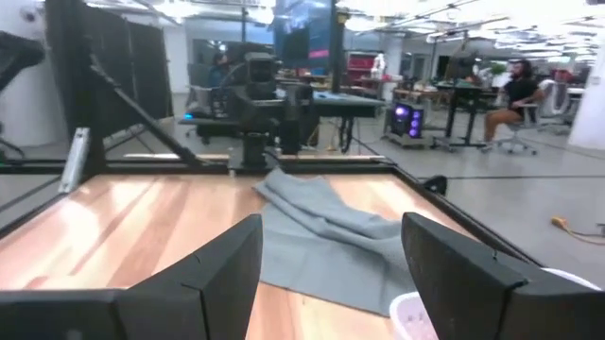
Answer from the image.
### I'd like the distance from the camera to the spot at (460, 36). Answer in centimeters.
Maybe 474.1cm.

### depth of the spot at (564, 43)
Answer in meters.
Its depth is about 4.531m.

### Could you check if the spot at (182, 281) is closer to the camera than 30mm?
no

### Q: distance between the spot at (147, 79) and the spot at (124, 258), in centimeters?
487.3cm or so.

